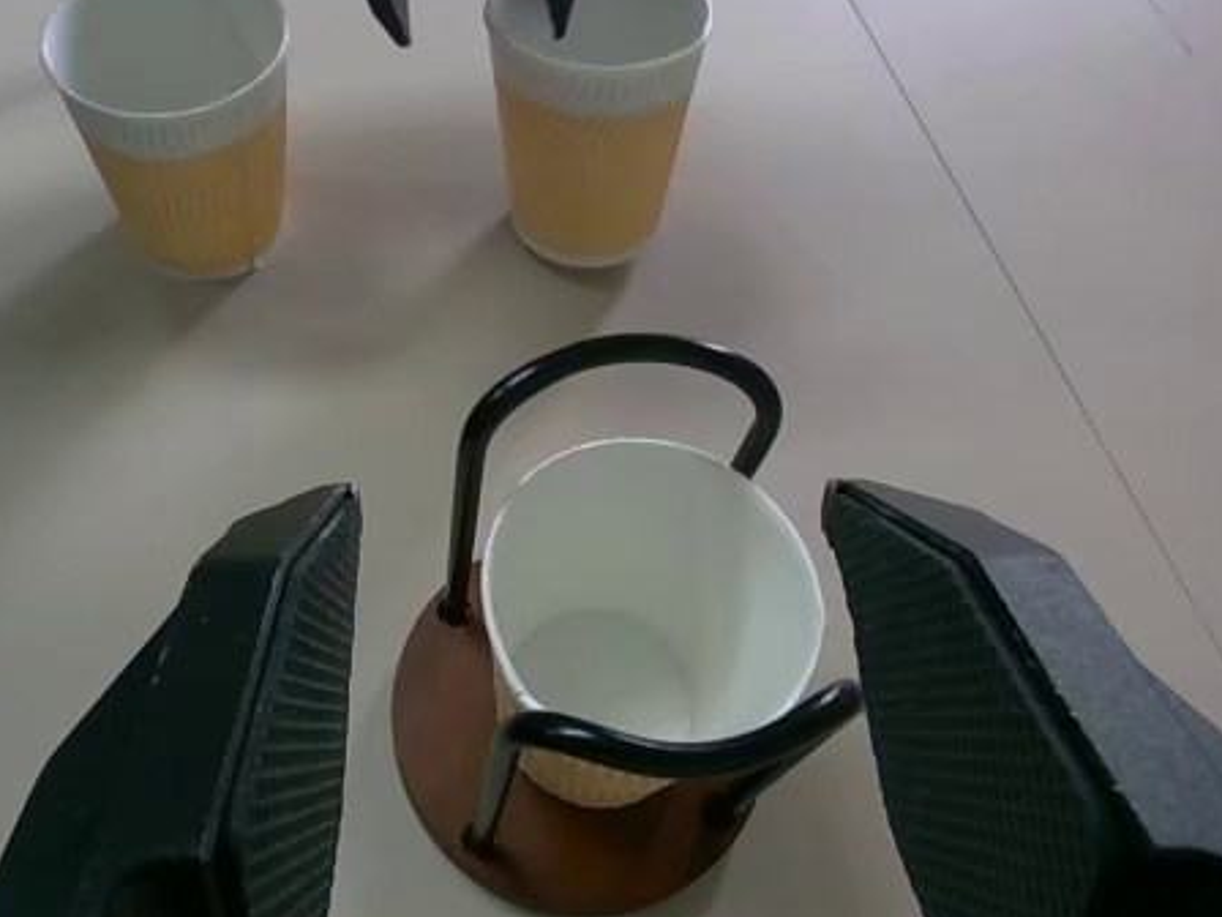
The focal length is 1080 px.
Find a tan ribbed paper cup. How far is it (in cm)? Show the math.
Location: (162, 53)
Opposite edges: (75, 118), (285, 118)
Size in pixels = 285 - 75 = 210 px
Real size ≈ 6.3 cm
Distance from the camera = focal length × real size / size in pixels = 1080 × 6.3 / 210 = 32.4 cm
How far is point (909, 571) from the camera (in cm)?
8.5
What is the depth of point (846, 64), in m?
0.471
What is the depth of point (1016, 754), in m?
0.067
